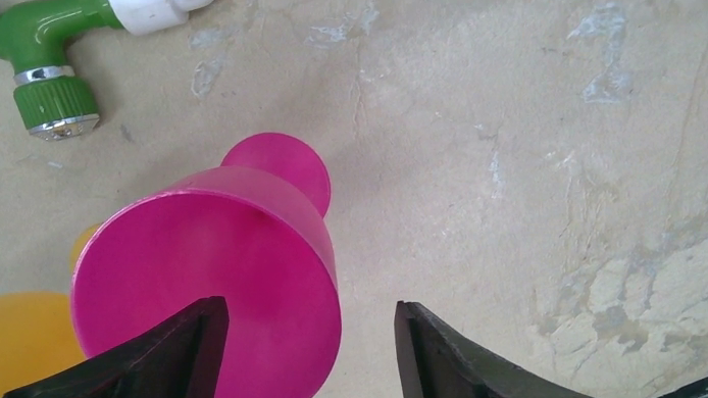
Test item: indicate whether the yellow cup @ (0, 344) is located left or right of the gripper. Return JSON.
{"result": "left"}

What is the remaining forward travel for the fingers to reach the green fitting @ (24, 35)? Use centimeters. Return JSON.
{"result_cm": 15.3}

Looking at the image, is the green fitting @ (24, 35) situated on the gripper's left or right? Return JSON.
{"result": "left"}

